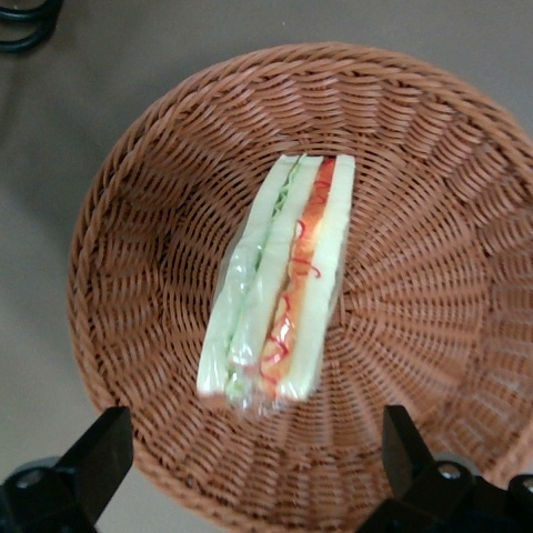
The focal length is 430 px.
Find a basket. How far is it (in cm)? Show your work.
Position in the image: (453, 278)
Edges: (253, 53), (389, 491)
Span in pixels = √((389 - 253)² + (491 - 53)²) = 459 px
Physical span ≈ 27.3 cm
Depth = focal length × physical span / span in pixels = 430 × 27.3 / 459 = 25.6 cm
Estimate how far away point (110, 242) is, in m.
0.26
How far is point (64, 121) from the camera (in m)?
0.29
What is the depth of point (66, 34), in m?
0.28
